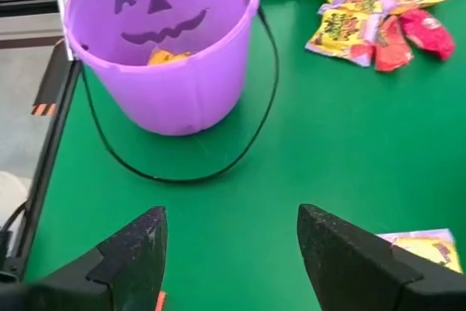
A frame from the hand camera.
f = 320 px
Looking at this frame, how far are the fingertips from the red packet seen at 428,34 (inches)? 16.2
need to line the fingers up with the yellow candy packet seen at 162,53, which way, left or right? left
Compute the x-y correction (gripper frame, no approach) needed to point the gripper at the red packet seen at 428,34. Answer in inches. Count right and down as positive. (10.2, -2.9)
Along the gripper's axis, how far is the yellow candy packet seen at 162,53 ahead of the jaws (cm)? 33.6
